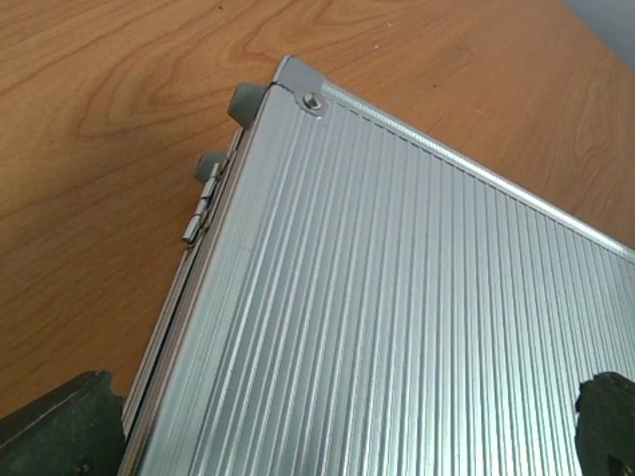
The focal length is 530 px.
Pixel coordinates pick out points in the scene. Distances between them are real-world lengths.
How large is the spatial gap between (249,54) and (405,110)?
10.0cm

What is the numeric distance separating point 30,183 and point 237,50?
0.411 ft

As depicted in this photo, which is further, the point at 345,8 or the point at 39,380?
the point at 345,8

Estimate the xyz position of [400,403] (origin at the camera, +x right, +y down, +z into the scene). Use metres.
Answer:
(0.019, 0.037, 0.119)

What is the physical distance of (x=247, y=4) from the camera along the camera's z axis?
0.282 m

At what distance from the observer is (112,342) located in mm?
163

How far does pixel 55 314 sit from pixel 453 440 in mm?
118

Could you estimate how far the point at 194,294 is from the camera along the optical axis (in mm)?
107

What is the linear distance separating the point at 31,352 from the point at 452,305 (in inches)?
4.67

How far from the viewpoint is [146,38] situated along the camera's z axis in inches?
9.19

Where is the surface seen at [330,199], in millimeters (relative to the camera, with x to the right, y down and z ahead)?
(4, -10, 138)

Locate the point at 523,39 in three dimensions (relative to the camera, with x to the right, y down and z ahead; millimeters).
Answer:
(190, -183, 466)

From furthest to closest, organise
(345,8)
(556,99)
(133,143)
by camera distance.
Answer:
(556,99) → (345,8) → (133,143)

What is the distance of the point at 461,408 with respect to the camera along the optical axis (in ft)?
0.419

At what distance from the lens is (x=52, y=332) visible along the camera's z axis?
15.6cm

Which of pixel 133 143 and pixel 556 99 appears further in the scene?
pixel 556 99

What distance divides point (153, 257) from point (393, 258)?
88 millimetres

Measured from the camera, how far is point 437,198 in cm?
16.3

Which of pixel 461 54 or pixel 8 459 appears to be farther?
pixel 461 54

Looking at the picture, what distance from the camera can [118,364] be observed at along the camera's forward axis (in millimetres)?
160

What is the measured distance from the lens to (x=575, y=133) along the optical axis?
41.6 cm

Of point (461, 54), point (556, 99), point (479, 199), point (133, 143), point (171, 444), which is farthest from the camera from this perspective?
point (556, 99)
